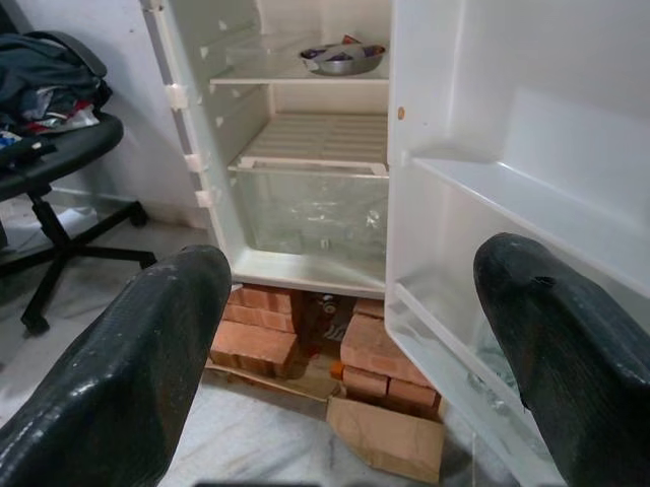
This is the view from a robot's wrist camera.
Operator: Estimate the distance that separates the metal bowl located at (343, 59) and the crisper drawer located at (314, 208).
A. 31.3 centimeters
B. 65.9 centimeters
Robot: A
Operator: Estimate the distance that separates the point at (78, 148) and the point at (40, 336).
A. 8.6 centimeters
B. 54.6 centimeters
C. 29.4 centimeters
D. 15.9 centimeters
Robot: B
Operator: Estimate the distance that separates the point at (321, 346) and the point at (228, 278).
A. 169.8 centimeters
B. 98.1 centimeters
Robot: B
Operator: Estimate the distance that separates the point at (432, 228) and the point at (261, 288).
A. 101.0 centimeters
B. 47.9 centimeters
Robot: B
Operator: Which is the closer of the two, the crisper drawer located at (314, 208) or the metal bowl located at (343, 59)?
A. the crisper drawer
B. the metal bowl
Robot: B
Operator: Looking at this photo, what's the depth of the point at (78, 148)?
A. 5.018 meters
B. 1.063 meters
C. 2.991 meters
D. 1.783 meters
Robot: B
